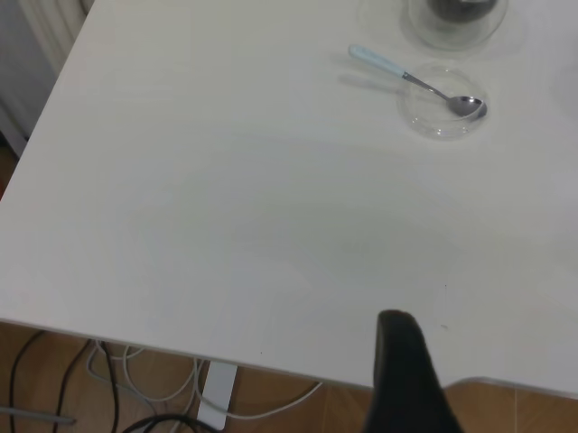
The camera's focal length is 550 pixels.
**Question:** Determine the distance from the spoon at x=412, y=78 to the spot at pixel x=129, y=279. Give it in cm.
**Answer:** 34.2 centimetres.

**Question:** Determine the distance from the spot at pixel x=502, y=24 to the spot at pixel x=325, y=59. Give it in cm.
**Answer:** 19.9 centimetres.

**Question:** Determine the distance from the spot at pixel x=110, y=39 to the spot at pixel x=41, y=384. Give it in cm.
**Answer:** 86.6 centimetres.

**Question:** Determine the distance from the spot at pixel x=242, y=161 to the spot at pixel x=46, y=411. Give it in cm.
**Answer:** 90.3 centimetres.

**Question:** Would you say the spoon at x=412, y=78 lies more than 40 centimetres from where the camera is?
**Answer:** Yes.

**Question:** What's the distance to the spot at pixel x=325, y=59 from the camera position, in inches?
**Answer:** 23.2 inches.

